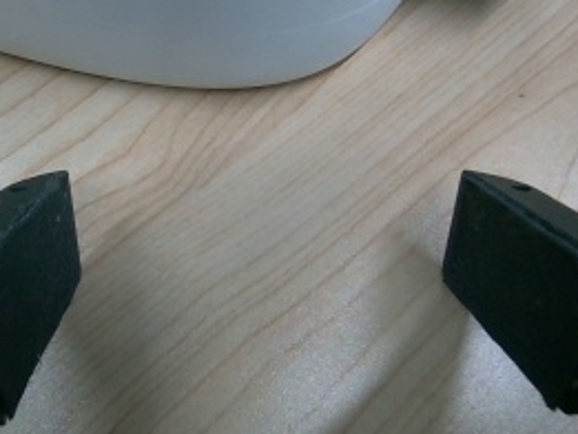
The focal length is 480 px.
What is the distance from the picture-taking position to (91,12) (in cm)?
9.9

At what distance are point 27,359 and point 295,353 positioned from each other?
0.165 ft

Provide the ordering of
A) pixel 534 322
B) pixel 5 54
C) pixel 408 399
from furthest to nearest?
pixel 5 54 → pixel 408 399 → pixel 534 322

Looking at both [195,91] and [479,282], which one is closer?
[479,282]

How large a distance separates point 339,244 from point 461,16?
0.080m

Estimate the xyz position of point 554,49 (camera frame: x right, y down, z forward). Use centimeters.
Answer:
(7.2, -4.6, 14.0)

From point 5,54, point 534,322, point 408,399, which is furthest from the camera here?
point 5,54

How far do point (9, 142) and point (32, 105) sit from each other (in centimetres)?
1.2

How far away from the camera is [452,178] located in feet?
0.392

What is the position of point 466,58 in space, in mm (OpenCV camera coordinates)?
(47, -43, 135)

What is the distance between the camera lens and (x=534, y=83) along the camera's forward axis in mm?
135

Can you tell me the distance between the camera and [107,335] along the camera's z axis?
0.094 m

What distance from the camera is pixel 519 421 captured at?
0.098 metres

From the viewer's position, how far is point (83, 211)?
10.4cm

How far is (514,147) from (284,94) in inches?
2.29

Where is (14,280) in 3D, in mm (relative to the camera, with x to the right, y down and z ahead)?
(-41, 9, 67)

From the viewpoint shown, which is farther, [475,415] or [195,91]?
[195,91]

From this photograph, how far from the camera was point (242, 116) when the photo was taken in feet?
0.392

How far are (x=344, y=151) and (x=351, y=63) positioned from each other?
28mm

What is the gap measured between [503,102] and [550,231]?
7.1 centimetres

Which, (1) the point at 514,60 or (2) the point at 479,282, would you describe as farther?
(1) the point at 514,60

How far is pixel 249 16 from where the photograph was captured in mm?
99

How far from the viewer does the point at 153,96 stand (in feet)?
0.389
